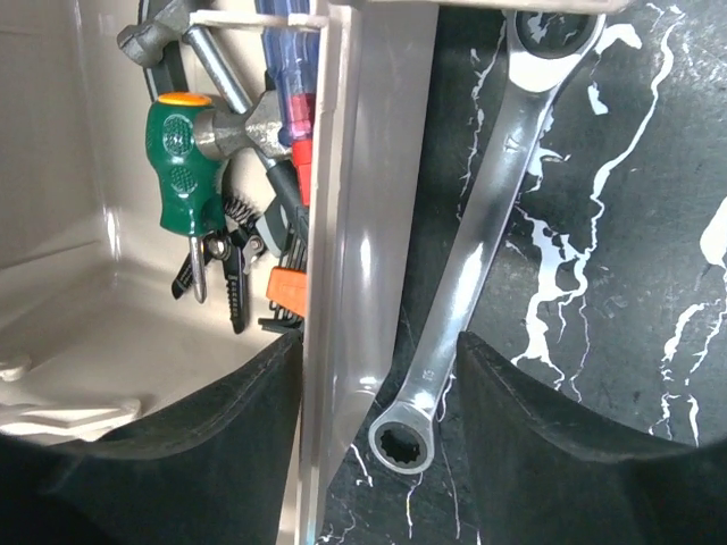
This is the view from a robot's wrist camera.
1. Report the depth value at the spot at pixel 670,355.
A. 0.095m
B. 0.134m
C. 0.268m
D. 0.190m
D
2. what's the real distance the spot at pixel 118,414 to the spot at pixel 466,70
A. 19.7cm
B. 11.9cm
A
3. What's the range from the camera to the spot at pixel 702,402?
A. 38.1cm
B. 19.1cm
B
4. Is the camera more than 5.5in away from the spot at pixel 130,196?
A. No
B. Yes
B
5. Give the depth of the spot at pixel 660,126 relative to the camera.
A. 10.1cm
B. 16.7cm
B
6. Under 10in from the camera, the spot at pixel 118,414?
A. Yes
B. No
A
